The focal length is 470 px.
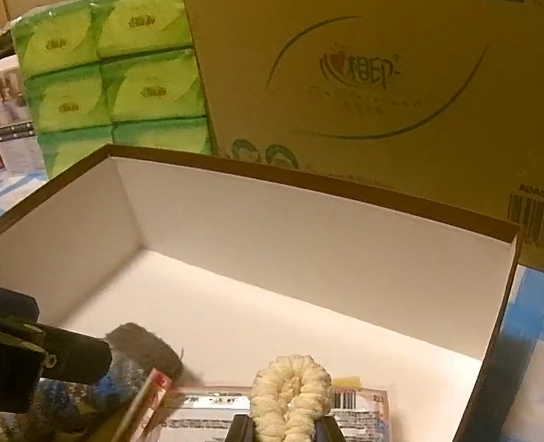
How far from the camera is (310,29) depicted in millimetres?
388

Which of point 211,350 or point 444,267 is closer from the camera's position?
point 444,267

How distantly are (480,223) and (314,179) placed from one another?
0.108 metres

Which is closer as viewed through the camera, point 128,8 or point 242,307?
point 242,307

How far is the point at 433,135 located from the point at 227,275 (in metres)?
0.209

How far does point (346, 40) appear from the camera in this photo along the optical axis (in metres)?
0.373

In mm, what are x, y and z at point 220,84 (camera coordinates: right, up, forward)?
(-53, 144, 490)

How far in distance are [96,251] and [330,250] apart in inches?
8.59

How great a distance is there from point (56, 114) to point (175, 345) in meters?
0.395

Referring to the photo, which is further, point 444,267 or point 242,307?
point 242,307

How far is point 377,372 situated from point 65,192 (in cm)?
28.5

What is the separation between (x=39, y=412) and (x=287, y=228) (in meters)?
0.206

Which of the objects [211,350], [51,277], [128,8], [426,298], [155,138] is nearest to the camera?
[426,298]

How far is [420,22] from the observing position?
1.066 feet

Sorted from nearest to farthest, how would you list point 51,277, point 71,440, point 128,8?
1. point 71,440
2. point 51,277
3. point 128,8

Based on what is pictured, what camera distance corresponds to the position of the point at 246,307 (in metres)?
0.383

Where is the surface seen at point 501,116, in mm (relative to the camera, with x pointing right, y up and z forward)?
(168, 84, 326)

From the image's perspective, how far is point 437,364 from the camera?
309 mm

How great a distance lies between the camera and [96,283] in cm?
42.5

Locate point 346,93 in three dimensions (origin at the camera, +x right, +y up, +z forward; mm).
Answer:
(62, 111, 402)

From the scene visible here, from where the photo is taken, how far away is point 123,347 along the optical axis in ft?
1.025

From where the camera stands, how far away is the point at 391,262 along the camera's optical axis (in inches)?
12.01

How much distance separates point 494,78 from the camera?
0.314 m
